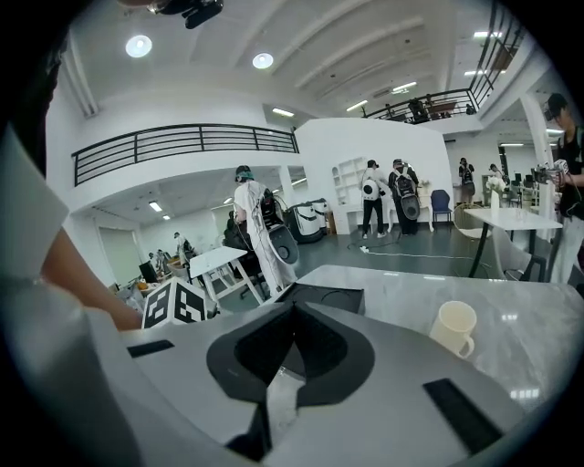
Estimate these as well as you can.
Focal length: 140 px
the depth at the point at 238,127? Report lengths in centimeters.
I'd say 306.5 cm.
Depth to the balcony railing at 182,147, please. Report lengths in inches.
I'd estimate 88.8 in.
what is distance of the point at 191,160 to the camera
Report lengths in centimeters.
Approximately 233.8 cm.
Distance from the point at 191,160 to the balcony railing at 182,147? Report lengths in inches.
Around 18.8 in.
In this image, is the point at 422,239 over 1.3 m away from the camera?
yes
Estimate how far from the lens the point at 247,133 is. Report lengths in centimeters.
It's 321.5 cm away.
